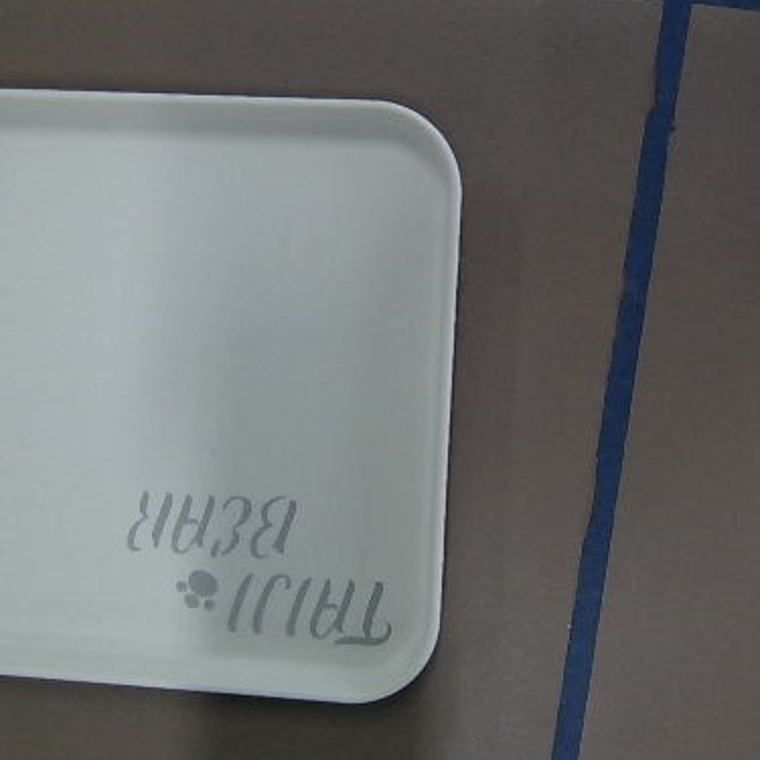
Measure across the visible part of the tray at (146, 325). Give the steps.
Real size: about 22.3 cm
Edge pixels: (131, 683), (150, 96)
Size in pixels = sqrt((150 - 131)^2 + (683 - 96)^2) = 587 px
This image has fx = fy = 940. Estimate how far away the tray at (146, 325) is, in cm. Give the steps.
Depth = focal length * real size / size in pixels = 940 * 22.3 / 587 = 35.7 cm
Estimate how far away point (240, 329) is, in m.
0.356
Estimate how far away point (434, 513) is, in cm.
35.2
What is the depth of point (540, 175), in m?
0.349
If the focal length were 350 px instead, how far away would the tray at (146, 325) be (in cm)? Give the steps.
Depth = focal length * real size / size in pixels = 350 * 22.3 / 587 = 13.3 cm
